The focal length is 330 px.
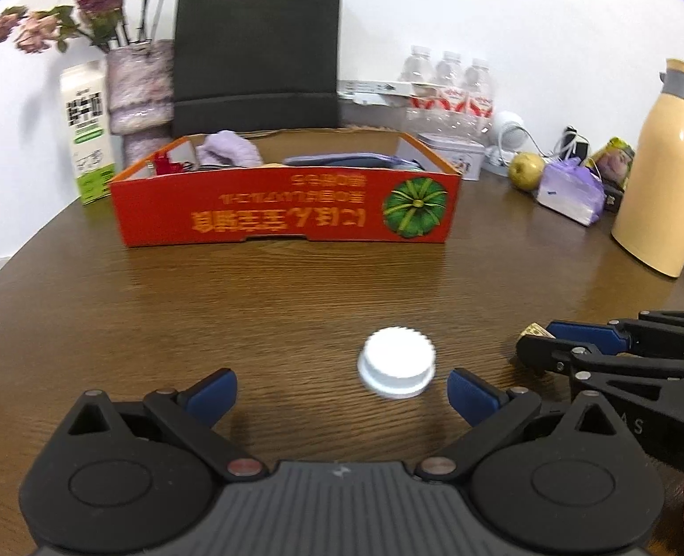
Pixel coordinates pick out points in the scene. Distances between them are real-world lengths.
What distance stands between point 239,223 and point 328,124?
25.8 centimetres

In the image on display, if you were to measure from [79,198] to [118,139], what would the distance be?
126 mm

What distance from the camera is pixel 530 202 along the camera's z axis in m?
0.45

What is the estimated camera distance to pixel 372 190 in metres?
0.27

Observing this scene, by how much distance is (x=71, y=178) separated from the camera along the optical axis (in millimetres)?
512

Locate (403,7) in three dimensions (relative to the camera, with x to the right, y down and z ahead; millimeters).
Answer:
(110, -489, 439)

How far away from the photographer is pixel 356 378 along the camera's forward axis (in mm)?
172

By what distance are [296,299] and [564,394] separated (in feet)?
0.62

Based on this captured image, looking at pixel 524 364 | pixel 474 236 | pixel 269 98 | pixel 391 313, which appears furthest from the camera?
pixel 269 98

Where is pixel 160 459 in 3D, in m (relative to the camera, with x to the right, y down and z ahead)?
(-0.038, 0.038, 0.054)

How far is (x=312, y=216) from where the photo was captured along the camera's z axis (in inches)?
10.95

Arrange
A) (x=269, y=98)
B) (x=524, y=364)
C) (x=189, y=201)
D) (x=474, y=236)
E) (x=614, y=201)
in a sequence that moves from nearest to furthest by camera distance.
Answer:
(x=524, y=364)
(x=189, y=201)
(x=474, y=236)
(x=269, y=98)
(x=614, y=201)

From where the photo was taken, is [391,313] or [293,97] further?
[293,97]

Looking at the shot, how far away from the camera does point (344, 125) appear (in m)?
0.48

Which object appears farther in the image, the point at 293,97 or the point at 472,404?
the point at 293,97

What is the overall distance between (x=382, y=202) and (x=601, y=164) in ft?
2.21

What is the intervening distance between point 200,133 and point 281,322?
0.38m

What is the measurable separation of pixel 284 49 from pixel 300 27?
0.04 meters

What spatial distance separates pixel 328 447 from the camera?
0.14m

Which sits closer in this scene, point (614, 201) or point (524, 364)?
point (524, 364)

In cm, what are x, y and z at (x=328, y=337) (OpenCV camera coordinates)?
(-0.8, 3.6, 19.8)

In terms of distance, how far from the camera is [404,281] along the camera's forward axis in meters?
0.25

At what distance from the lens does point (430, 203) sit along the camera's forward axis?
27.8 cm
